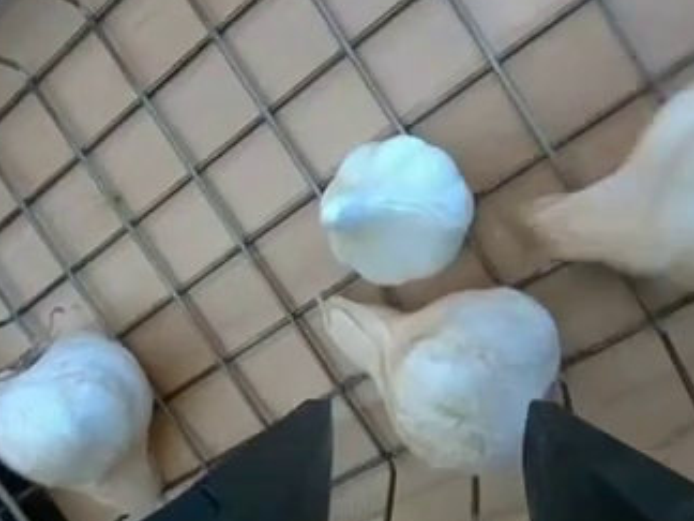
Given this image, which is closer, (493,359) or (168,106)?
(493,359)

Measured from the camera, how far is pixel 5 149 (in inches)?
8.81

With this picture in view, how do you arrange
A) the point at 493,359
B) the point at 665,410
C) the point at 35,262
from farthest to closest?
the point at 35,262, the point at 665,410, the point at 493,359

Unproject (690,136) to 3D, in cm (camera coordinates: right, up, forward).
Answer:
(7.3, 2.6, 14.6)

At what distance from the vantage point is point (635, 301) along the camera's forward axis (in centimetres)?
17.5

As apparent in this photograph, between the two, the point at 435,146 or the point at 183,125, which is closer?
the point at 435,146

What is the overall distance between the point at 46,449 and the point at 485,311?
125mm

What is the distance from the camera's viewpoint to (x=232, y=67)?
0.19 m

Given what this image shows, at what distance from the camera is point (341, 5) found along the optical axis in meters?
0.18

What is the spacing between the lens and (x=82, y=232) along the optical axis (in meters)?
0.22

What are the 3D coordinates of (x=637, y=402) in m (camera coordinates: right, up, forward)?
(0.077, -0.038, 0.180)

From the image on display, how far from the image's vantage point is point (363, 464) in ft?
0.69

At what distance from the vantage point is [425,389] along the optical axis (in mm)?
156

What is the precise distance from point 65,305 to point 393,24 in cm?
13.8

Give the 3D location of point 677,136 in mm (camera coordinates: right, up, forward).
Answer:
(71, 27, 149)

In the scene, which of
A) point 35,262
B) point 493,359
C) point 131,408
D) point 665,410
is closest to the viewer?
point 493,359

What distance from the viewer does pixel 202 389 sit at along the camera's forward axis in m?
0.22

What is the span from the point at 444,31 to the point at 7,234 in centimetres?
15.4

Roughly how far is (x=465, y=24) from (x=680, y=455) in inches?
4.93

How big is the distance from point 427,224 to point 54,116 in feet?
0.40

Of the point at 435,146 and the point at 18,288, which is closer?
the point at 435,146

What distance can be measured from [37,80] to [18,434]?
104mm

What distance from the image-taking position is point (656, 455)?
18.1 centimetres
